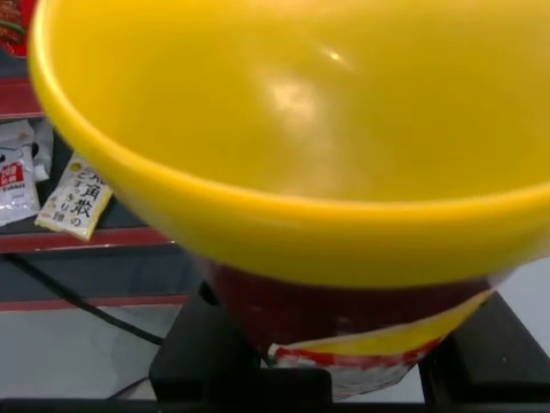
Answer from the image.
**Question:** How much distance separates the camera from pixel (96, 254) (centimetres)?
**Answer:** 116.6 centimetres

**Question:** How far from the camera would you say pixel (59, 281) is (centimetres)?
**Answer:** 115.2 centimetres

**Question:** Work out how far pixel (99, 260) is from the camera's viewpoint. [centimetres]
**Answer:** 116.1 centimetres

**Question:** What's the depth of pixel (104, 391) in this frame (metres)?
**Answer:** 1.096 metres

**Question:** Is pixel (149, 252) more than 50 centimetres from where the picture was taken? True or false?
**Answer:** True

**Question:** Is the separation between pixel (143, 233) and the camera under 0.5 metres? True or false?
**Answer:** False

